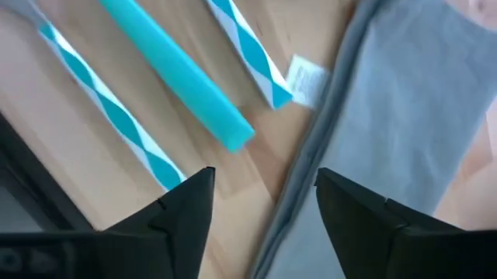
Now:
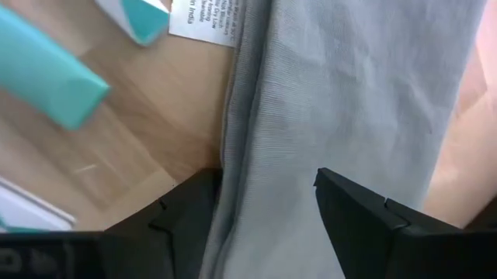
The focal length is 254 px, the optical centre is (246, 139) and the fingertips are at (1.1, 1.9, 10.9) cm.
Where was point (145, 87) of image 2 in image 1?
[267, 132]
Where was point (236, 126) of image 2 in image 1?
[305, 160]
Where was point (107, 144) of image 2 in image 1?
[237, 163]
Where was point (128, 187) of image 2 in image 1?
[241, 188]
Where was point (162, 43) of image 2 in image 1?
[285, 109]
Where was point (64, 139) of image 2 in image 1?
[217, 157]
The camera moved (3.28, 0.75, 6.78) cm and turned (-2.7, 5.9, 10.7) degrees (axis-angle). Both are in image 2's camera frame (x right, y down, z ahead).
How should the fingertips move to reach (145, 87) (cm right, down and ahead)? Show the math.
Match in image 1: (267, 132)
Lens distortion: small
Corrected for the turn = (267, 132) rotated by (2.7, -5.9, -10.7) degrees = (238, 119)
Disparity in x = 238 - 145 = 93 px
Pixels from centre = 238 - 246 = -8 px
Depth = (focal length * move right - pixels from centre * move ahead) / disparity = (254 * 3.28 - (-8) * 6.78) / 93 = (833.12 - (-54.24)) / 93 = 887.36 / 93 = 9.5 cm
Right of the camera = (x - centre x) * depth / focal length = (145 - 246) * 9.5 / 254 = -3.8 cm
Down from the camera = (y - centre y) * depth / focal length = (87 - 139) * 9.5 / 254 = -1.9 cm
From the fingertips = (right, down, depth) - fingertips = (-3.8, -1.9, 9.5) - (1.1, 1.9, 10.9) = (-4.9, -3.8, -1.4) cm
Would the fingertips close on that exact spot? no
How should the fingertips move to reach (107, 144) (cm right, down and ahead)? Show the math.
Match in image 1: (237, 163)
Lens distortion: small
Corrected for the turn = (237, 163) rotated by (2.7, -5.9, -10.7) degrees = (214, 155)
Disparity in x = 214 - 107 = 107 px
Pixels from centre = 214 - 246 = -32 px
Depth = (focal length * move right - pixels from centre * move ahead) / disparity = (254 * 3.28 - (-32) * 6.78) / 107 = (833.12 - (-216.96)) / 107 = 1050.08 / 107 = 9.8 cm
Right of the camera = (x - centre x) * depth / focal length = (107 - 246) * 9.8 / 254 = -5.4 cm
Down from the camera = (y - centre y) * depth / focal length = (144 - 139) * 9.8 / 254 = 0.2 cm
From the fingertips = (right, down, depth) - fingertips = (-5.4, 0.2, 9.8) - (1.1, 1.9, 10.9) = (-6.5, -1.7, -1.1) cm
Would the fingertips close on that exact spot? no
